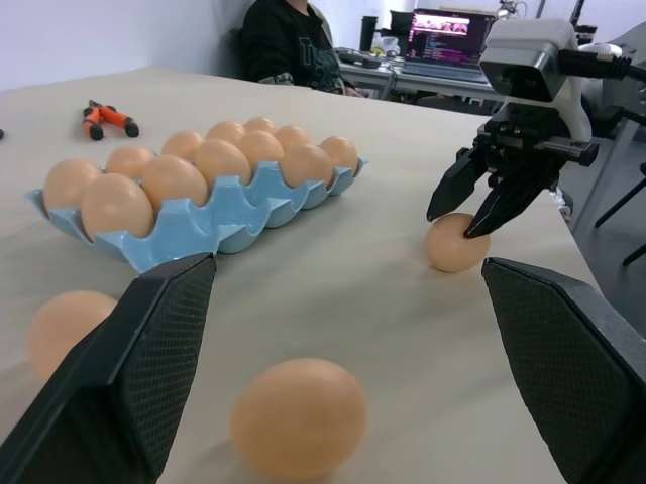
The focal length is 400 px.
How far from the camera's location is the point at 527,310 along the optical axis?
83mm

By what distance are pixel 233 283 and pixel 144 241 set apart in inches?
2.34

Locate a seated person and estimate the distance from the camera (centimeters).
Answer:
(288, 45), 112.3 centimeters

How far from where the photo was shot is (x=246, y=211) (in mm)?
268

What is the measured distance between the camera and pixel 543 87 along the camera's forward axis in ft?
0.783

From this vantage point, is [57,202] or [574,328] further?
[57,202]

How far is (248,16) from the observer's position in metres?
1.105

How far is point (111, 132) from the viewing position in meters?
0.478

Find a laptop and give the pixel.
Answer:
(448, 25)

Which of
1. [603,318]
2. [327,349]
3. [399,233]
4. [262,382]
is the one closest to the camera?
[603,318]

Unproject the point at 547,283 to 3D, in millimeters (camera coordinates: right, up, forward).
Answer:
(44, -8, 76)

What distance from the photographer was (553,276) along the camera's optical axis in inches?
3.11

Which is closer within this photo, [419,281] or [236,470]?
[236,470]

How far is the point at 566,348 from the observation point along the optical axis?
0.228 ft

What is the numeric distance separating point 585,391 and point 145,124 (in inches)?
22.30

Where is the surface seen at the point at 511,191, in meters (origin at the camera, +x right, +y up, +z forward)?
(0.131, 0.037, 0.273)

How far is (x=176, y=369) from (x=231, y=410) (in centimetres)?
10.4

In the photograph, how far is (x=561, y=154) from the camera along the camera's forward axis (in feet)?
0.856

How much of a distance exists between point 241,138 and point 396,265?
16.9 cm
